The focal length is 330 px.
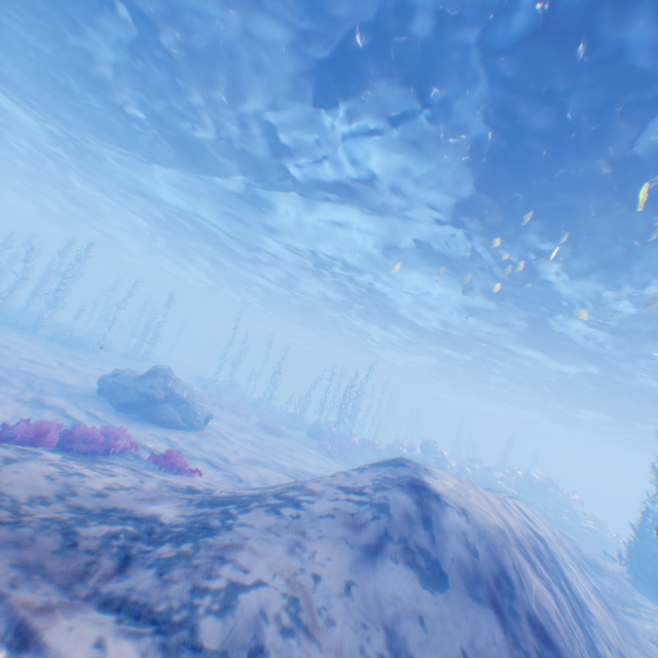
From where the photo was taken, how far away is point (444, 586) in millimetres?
3668

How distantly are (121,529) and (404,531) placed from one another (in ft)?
10.4

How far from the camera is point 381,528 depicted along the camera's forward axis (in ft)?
13.2

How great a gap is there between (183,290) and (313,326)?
111ft

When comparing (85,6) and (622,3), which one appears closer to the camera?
(622,3)

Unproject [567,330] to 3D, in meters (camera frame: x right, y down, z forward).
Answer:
(14.27, 0.09, 19.72)

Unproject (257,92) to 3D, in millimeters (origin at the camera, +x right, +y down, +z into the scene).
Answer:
(-2530, -8391, 11648)

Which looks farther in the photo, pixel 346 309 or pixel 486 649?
pixel 346 309

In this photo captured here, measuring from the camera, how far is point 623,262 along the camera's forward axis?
41.5 feet

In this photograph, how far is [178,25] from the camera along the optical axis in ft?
33.9

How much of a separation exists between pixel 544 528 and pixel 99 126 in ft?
85.2

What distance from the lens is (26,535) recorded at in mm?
2826

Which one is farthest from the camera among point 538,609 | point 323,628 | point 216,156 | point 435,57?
point 216,156

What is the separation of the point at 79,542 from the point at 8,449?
285 centimetres

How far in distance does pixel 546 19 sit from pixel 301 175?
10.2 meters

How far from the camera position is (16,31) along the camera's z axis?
1346 cm

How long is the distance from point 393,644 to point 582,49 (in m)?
11.0

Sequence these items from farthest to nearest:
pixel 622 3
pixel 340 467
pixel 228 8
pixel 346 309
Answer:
pixel 346 309 > pixel 340 467 > pixel 228 8 > pixel 622 3

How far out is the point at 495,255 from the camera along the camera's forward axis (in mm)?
15391

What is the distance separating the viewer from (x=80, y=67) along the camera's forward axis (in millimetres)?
14055

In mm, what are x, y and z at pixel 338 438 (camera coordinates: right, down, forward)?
(749, 8398, 25234)

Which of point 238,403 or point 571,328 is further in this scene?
point 238,403

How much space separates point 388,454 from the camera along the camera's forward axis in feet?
84.2
